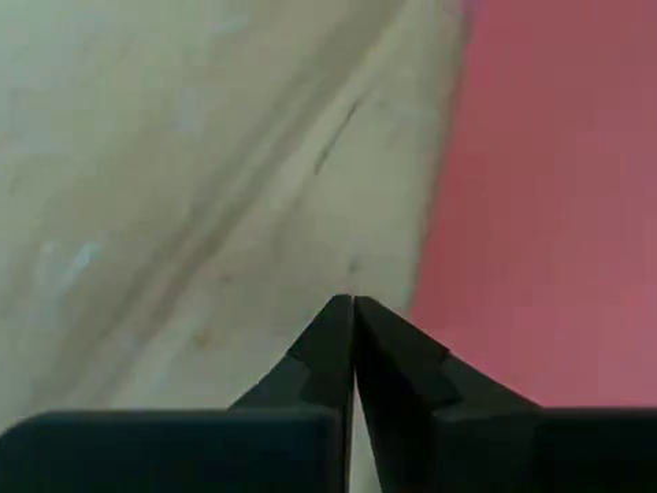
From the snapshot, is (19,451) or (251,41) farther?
(251,41)

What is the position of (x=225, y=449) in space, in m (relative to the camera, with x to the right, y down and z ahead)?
(-0.008, 0.016, 0.034)

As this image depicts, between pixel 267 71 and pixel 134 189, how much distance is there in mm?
42

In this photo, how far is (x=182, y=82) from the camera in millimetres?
104

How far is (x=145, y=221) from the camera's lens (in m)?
0.102

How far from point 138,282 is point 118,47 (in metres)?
0.055

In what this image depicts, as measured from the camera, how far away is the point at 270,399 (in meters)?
0.060

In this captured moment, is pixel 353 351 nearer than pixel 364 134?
Yes

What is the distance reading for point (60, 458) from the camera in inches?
1.30

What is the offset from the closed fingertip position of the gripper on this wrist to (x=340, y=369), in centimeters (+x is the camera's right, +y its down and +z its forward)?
(-0.5, 0.0, -4.0)

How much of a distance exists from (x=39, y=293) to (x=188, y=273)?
33mm

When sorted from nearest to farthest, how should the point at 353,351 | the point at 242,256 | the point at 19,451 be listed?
the point at 19,451 → the point at 353,351 → the point at 242,256

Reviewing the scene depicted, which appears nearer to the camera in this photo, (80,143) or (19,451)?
(19,451)

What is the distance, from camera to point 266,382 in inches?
2.55

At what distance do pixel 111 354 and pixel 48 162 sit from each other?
4.6 centimetres

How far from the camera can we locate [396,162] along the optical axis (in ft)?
0.369

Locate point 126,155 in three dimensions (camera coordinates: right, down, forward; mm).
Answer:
(-47, -21, 101)

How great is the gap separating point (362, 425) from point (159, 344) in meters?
0.053

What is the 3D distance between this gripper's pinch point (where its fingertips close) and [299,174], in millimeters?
39

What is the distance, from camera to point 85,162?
100mm

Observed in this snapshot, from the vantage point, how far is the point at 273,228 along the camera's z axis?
0.107m

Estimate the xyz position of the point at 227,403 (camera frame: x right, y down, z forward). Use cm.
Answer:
(-2.4, 3.7, 10.5)

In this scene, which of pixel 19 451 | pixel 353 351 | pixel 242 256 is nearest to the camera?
pixel 19 451

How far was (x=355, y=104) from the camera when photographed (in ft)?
0.364

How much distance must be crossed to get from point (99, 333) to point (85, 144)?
0.043 m

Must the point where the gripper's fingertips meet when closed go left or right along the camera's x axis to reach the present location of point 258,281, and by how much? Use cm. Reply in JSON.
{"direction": "left", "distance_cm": 2.4}
